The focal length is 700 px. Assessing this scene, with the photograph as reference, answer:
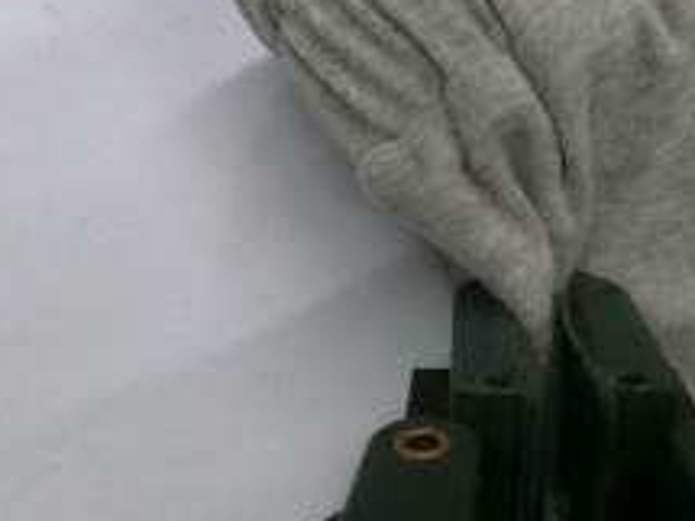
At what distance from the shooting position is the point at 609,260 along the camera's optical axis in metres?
0.100

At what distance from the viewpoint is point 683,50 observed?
0.099 meters

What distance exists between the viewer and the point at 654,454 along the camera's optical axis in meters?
0.068

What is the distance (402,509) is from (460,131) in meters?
0.050

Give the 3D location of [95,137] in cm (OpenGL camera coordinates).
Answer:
(-4.1, 2.0, -12.5)

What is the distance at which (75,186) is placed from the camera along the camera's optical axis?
0.396ft

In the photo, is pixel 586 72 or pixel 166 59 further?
pixel 166 59

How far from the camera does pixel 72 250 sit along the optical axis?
0.380ft

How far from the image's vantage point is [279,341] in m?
0.110

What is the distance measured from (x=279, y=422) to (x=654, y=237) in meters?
0.063

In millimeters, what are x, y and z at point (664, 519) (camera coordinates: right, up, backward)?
(32, -27, -67)

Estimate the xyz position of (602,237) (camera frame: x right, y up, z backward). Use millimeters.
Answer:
(39, 3, -102)

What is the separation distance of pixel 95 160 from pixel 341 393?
0.056 metres

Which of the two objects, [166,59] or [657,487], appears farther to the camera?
[166,59]

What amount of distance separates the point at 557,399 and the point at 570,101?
0.133ft

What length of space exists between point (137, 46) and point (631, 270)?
9.5cm

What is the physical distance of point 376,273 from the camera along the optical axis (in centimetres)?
11.5

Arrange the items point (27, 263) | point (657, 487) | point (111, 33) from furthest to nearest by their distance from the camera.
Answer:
point (111, 33), point (27, 263), point (657, 487)

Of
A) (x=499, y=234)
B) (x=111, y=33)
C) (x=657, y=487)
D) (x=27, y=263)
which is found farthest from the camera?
(x=111, y=33)

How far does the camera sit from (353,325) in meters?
0.111

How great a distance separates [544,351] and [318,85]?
0.047 metres

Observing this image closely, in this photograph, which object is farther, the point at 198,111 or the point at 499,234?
the point at 198,111

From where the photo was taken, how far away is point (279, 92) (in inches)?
5.14
